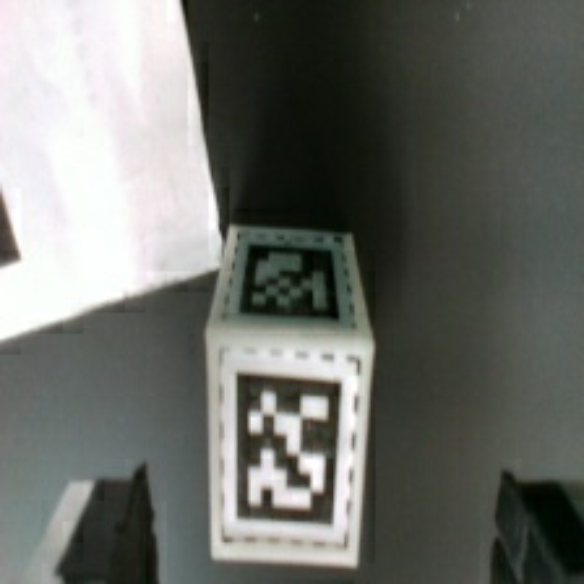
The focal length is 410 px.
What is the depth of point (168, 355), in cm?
11.3
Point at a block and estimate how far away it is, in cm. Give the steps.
Pixel: (290, 345)
Edges: (208, 392), (367, 400)
Span in pixels = √((367 − 208)² + (400 − 392)²) = 159 px
Actual span ≈ 3.1 cm
Depth = focal length × actual span / span in pixels = 410 × 3.1 / 159 = 8.0 cm
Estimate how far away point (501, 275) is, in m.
0.11
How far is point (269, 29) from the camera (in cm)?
9.3
